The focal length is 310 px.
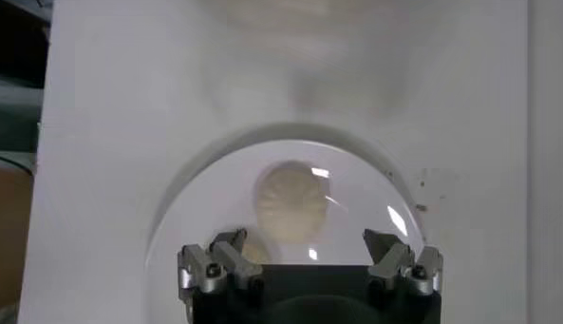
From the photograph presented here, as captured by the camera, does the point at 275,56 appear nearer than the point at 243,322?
No

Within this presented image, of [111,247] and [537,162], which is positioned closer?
[111,247]

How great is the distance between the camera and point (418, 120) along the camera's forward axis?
14.51 inches

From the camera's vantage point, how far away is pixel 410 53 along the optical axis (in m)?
0.372

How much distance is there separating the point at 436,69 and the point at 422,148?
0.099 meters

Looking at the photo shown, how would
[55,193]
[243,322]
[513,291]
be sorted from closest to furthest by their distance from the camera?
1. [243,322]
2. [55,193]
3. [513,291]

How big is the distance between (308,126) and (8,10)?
0.799 m

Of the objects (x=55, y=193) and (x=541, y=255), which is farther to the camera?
(x=541, y=255)

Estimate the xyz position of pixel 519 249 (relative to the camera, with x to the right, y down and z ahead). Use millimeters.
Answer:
(297, 109, 375)

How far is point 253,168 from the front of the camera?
1.094 feet

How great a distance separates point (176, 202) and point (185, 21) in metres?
0.202

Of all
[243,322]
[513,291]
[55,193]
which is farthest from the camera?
[513,291]

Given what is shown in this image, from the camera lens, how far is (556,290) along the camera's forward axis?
378 mm

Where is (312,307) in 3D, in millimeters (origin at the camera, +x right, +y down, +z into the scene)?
(13, 62, 131)

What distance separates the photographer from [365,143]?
14.21 inches

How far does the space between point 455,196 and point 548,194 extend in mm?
131

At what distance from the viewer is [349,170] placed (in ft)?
1.136

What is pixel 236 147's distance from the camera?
34.7 cm

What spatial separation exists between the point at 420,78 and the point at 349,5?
122 mm

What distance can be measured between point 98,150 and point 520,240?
508mm

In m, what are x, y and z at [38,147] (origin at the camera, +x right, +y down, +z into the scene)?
(-0.255, -0.015, 0.331)

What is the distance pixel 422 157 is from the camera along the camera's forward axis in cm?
36.7

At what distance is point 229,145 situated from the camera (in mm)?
347
